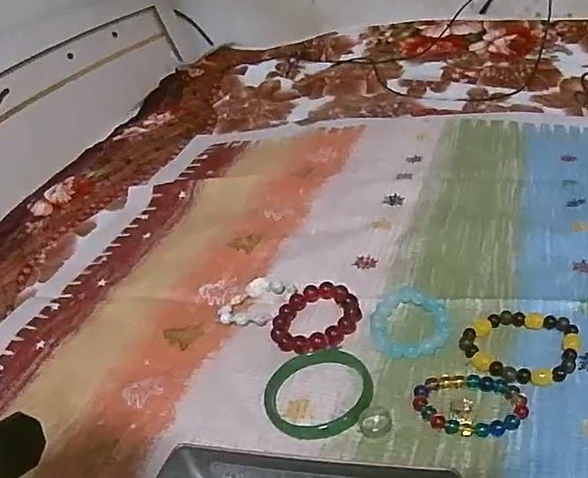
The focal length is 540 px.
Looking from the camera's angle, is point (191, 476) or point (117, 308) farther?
point (117, 308)

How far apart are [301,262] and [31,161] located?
733 mm

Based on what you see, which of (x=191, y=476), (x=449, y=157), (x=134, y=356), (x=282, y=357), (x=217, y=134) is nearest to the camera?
(x=191, y=476)

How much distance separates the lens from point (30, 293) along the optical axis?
598 millimetres

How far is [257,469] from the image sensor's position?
241mm

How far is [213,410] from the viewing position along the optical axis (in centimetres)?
36.0

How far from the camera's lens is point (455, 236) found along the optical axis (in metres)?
0.483

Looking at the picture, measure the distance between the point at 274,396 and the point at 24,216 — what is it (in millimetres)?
658

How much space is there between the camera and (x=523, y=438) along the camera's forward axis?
0.902 ft

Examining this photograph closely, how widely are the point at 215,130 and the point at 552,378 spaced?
29.63 inches

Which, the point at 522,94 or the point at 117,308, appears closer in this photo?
the point at 117,308

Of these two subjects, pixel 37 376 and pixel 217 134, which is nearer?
pixel 37 376

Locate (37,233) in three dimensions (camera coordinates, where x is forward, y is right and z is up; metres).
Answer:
(0.750, -0.392, 0.027)

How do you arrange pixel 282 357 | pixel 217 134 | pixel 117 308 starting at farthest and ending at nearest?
pixel 217 134 > pixel 117 308 > pixel 282 357

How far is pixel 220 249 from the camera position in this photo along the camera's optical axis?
0.562m

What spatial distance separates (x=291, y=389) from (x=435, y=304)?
131 mm

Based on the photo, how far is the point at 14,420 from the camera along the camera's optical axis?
144mm

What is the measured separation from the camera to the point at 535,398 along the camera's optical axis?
297 millimetres

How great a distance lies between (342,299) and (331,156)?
1.055 ft

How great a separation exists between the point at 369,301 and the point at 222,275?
6.28 inches

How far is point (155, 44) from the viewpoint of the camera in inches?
50.58

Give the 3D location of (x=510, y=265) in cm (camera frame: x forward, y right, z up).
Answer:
(42.5, 18.0, -1.9)

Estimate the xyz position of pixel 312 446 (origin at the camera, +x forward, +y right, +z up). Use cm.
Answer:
(31.4, 0.9, -12.6)
